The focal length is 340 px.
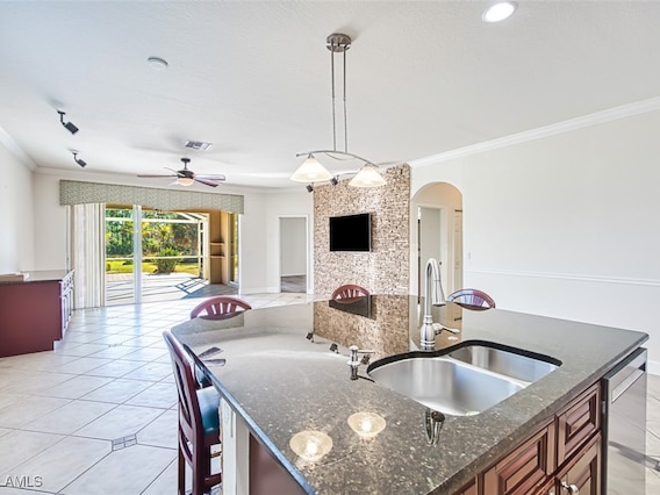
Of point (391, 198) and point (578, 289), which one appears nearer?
point (578, 289)

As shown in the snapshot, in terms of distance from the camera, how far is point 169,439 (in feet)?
7.66

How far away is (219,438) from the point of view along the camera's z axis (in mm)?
1486

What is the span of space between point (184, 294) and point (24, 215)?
12.2ft

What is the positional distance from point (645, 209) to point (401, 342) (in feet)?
11.2

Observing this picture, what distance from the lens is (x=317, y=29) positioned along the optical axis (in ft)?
7.17

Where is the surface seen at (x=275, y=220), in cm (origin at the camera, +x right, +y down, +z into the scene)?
(-142, -72, 898)

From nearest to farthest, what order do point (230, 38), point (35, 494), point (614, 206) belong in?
point (35, 494)
point (230, 38)
point (614, 206)

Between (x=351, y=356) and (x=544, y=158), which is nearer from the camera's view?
(x=351, y=356)

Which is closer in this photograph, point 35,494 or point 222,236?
point 35,494

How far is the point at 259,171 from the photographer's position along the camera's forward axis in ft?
21.7

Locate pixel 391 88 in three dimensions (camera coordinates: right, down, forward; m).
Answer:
(0.55, -1.42, 3.03)

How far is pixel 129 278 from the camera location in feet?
26.1

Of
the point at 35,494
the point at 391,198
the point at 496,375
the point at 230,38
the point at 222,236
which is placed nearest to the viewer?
the point at 496,375

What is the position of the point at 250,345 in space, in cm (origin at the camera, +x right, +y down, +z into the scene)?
(-37, 45, 156)

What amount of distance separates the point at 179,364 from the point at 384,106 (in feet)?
9.97

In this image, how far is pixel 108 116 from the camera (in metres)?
3.75

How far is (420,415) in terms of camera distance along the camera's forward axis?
92cm

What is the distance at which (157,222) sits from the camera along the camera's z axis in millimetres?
9864

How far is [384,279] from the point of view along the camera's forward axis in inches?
253

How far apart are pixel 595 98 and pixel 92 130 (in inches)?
219

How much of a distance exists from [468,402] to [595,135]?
3.75 m

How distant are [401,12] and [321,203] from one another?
6.14m
